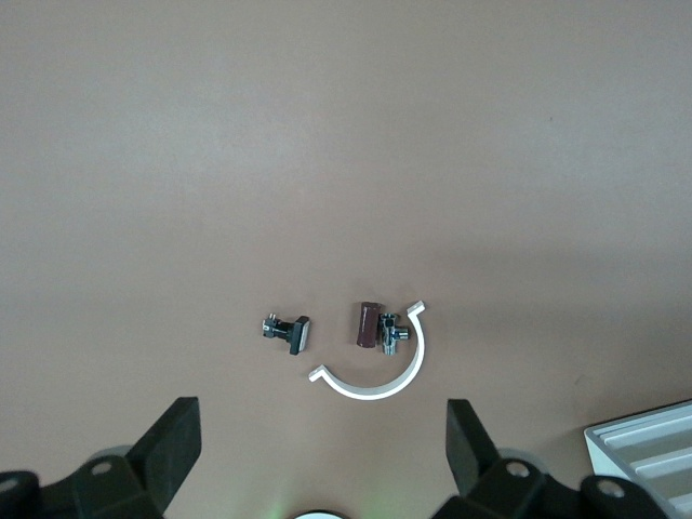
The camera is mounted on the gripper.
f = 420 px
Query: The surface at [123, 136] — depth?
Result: 576 millimetres
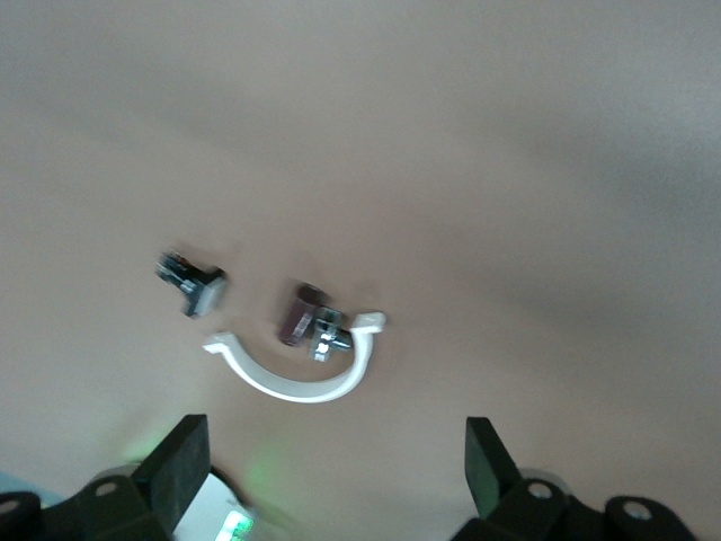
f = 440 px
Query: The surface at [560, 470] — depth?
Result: 493 millimetres
